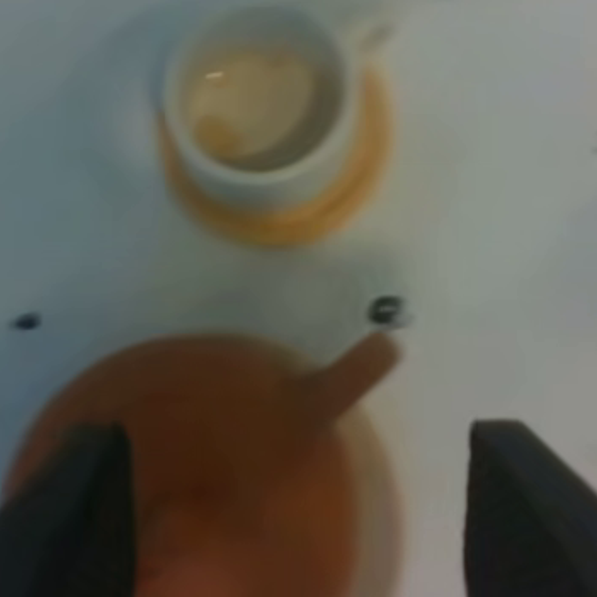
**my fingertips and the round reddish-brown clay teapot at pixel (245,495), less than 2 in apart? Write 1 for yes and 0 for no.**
0

